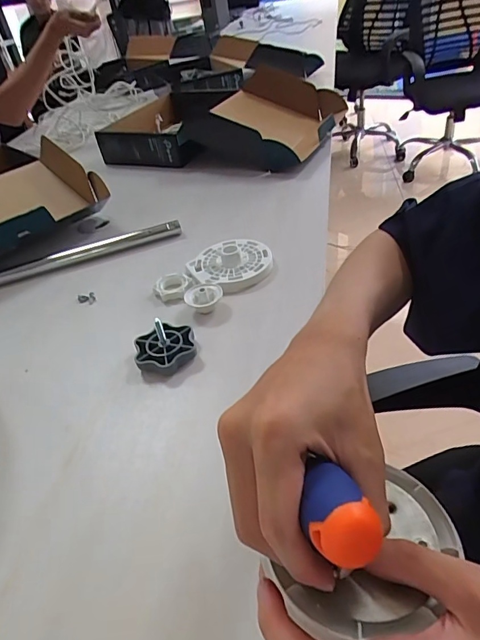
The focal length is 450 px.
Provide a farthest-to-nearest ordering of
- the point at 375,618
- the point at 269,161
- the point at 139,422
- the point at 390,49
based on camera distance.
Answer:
the point at 390,49, the point at 269,161, the point at 139,422, the point at 375,618

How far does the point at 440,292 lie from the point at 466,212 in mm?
66

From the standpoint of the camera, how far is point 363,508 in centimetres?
19.0

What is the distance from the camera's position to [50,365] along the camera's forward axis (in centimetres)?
57.7

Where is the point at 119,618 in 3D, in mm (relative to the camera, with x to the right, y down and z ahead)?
(-91, 225, 342)

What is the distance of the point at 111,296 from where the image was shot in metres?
0.665

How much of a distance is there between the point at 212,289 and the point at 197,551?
0.329m

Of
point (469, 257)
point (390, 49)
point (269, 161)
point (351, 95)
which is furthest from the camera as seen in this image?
point (351, 95)

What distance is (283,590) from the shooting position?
9.11 inches

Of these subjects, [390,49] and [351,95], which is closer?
[390,49]

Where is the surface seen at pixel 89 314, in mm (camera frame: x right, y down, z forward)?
(-215, -9, 645)

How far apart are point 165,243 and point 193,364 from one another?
1.003 ft

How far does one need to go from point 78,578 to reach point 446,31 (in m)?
2.209

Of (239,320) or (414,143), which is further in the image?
(414,143)

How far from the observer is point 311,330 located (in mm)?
293

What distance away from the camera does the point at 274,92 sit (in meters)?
1.028

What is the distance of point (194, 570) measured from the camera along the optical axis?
0.367 meters

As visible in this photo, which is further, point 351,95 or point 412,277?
point 351,95

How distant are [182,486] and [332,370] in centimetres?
24.1

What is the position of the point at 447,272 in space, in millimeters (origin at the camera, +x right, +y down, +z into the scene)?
(171, -39, 372)

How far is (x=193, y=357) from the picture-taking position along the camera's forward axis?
53.1 centimetres

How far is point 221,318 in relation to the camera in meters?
0.592

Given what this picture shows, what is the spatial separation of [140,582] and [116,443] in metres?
0.145
